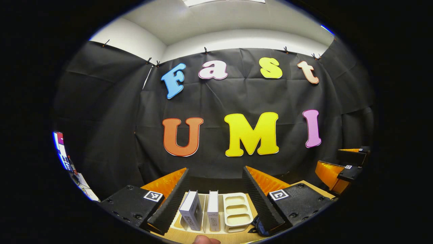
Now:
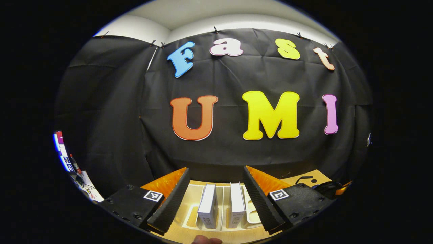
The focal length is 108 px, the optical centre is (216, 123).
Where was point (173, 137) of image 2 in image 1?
[164, 152]
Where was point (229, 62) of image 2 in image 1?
[215, 86]
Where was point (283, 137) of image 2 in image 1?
[262, 154]
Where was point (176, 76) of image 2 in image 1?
[168, 97]
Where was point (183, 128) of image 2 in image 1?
[173, 145]
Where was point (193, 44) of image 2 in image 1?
[184, 66]
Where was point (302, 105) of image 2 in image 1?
[281, 123]
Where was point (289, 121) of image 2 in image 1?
[267, 139]
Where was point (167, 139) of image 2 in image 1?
[159, 154]
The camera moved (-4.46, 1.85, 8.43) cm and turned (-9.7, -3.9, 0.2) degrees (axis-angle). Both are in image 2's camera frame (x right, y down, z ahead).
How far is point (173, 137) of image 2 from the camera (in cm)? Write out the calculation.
Same point in image 1: (164, 152)
Lens distortion: too large to triangulate
Depth by eye ≈ 62.2 cm
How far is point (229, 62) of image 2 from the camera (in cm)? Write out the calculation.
Same point in image 1: (215, 86)
Lens distortion: too large to triangulate
Depth by eye ≈ 56.2 cm
